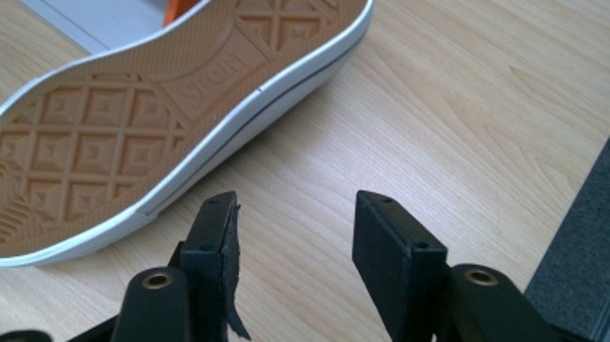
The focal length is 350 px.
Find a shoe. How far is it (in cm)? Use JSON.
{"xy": [115, 131], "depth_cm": 17.2}
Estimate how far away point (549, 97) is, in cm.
25.3
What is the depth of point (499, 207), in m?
0.227
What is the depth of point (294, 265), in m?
0.211
